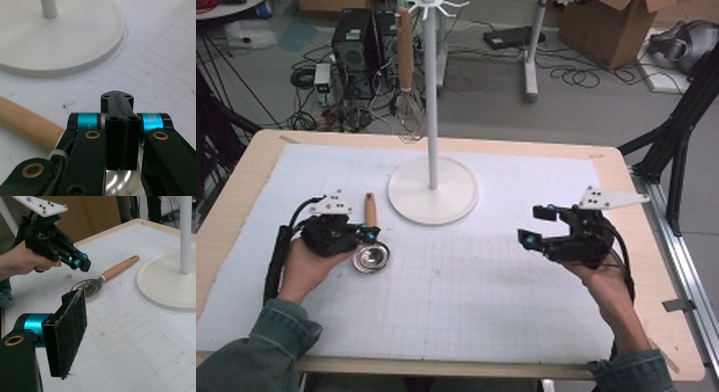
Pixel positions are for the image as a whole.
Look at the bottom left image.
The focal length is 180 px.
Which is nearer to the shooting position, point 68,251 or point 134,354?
point 134,354

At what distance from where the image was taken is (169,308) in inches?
11.68

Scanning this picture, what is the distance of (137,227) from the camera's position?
642 millimetres

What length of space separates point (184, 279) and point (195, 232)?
1892 mm

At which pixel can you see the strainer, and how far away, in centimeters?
(107, 278), 41.6 centimeters

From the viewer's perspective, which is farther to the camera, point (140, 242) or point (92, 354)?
point (140, 242)

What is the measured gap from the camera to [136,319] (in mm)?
305

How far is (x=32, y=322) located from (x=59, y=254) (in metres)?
0.290

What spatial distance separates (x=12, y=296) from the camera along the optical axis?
495 millimetres

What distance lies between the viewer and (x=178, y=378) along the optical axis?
0.693 ft

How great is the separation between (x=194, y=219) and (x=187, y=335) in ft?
7.891

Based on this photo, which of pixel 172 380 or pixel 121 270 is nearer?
pixel 172 380

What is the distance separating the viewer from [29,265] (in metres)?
0.388

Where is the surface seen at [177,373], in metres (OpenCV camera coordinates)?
(0.102, 0.103, 0.216)

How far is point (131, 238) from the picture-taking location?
1.908 ft

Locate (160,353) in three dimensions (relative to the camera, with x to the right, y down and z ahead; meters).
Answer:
(0.090, 0.085, 0.244)

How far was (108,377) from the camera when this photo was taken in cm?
24.4

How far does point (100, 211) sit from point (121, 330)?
1868 millimetres
